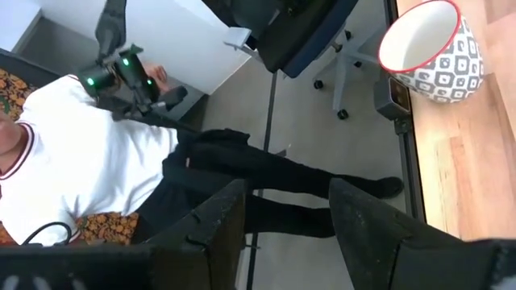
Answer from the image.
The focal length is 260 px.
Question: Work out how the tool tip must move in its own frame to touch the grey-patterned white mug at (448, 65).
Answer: Head 17.8 cm to the right, 4.0 cm up and 18.0 cm forward.

